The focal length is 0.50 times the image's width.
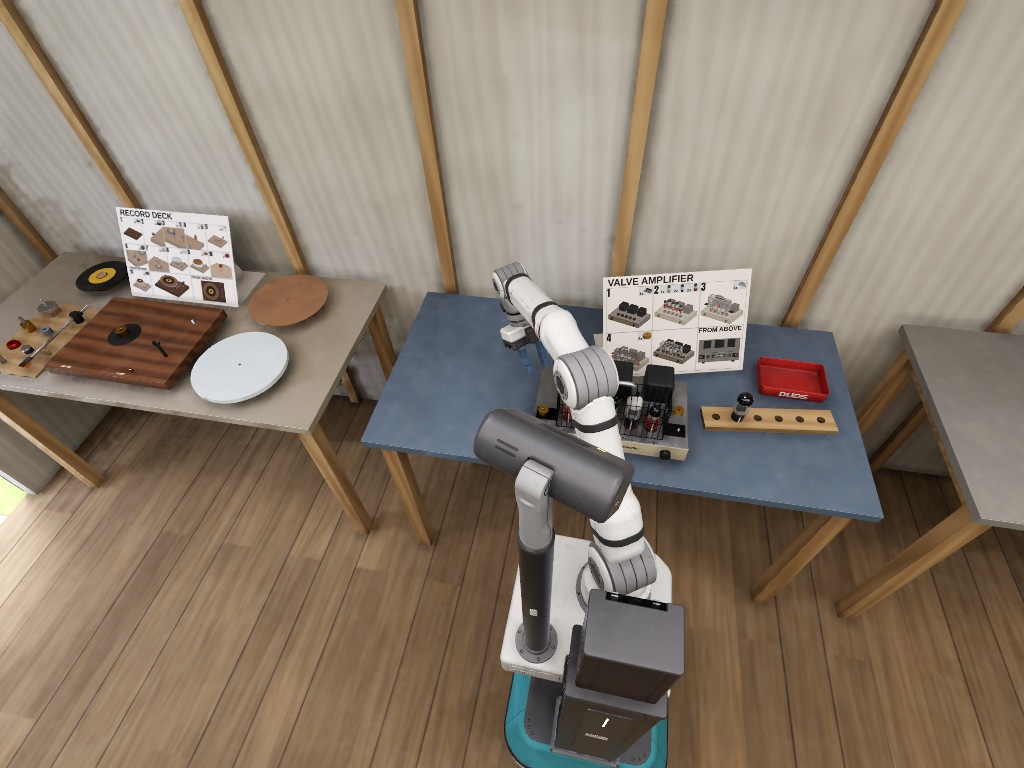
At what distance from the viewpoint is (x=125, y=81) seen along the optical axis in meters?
1.53

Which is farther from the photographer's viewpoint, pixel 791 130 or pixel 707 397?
pixel 707 397

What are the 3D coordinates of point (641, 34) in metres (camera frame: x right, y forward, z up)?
(0.296, 1.206, 0.799)

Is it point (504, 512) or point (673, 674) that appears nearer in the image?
point (673, 674)

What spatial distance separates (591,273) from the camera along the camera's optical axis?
68.43 inches

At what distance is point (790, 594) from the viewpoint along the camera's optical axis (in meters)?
1.89

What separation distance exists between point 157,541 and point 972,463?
2711mm

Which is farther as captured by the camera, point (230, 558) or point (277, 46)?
point (230, 558)

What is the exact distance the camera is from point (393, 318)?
2083 millimetres

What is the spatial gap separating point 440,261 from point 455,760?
1.58m

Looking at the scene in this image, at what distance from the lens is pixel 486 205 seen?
5.313ft

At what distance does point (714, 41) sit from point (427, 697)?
79.27 inches

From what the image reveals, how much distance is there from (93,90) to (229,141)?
40.8 centimetres

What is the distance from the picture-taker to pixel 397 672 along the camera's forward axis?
177.5 cm

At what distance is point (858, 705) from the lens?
166.8 centimetres

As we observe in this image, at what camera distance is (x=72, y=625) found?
191.2 centimetres

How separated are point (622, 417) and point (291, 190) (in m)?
1.28

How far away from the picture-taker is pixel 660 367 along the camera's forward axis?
143.1 centimetres

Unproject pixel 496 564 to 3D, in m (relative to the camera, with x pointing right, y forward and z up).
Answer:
(-0.059, 2.002, -0.685)

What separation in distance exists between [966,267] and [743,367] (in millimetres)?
648

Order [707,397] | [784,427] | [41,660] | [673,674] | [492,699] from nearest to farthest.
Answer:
[673,674]
[784,427]
[707,397]
[492,699]
[41,660]

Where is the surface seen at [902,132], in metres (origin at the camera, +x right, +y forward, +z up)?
(0.930, 1.256, 0.599)

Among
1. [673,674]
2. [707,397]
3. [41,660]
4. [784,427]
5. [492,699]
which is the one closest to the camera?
[673,674]
